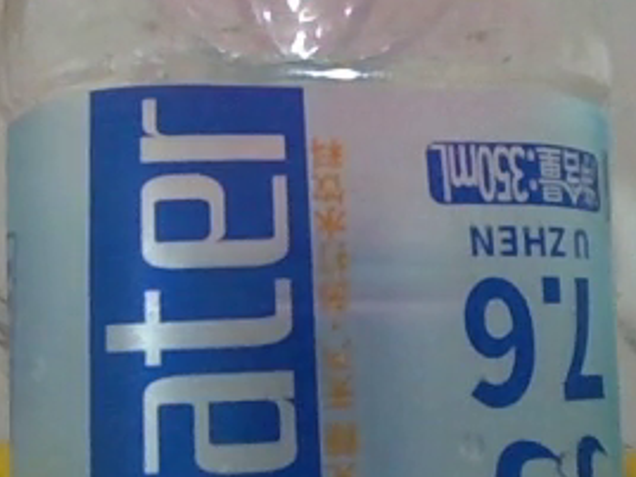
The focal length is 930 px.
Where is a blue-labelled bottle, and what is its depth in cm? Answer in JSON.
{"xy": [319, 442], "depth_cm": 6.6}
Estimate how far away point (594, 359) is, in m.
0.074
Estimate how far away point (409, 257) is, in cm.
6.9
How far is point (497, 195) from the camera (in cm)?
7.2
